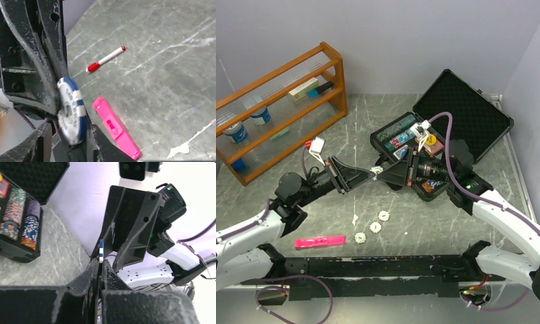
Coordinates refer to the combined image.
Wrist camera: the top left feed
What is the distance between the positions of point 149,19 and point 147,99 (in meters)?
0.181

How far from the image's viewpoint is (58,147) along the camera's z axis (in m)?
0.558

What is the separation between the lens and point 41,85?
16.5 centimetres

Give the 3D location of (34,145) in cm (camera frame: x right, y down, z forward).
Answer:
(-3.2, 2.8, 10.3)

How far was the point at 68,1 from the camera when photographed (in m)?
0.717

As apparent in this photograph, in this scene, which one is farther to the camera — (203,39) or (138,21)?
(138,21)

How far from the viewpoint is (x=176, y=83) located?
42.8 centimetres

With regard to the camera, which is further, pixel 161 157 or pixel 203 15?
pixel 203 15

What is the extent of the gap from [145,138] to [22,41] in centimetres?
30.6

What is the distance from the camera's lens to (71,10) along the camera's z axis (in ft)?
2.414

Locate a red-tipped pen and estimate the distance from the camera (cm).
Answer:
(105,59), 56.9 cm

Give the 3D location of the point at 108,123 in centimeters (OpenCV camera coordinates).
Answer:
(-0.1, 8.3, 47.8)

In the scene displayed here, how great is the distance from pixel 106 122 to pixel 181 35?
8.20 inches

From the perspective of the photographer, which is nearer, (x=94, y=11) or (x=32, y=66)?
(x=32, y=66)

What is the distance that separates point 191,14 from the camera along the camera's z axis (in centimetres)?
46.9

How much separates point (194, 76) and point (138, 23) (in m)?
0.201

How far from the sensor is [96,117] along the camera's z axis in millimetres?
518

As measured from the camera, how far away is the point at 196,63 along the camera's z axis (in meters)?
0.420
